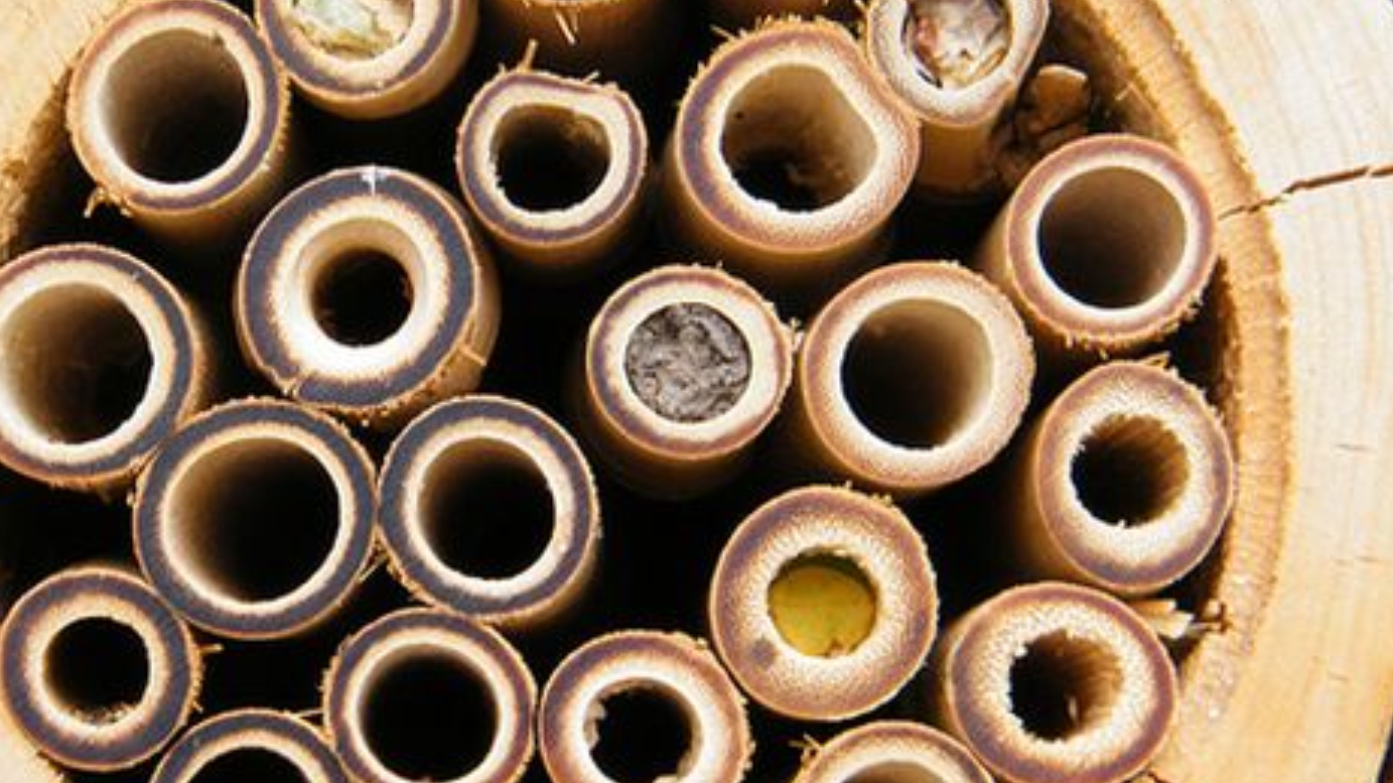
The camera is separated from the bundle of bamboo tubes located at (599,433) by 26.2 cm.
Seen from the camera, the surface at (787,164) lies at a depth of 26.4 cm.
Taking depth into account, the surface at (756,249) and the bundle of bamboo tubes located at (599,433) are 2.3 cm apart.
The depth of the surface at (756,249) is 24.9 cm.
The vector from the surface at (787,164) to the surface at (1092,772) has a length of 5.7 cm.
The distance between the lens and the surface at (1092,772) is 24.1 cm.
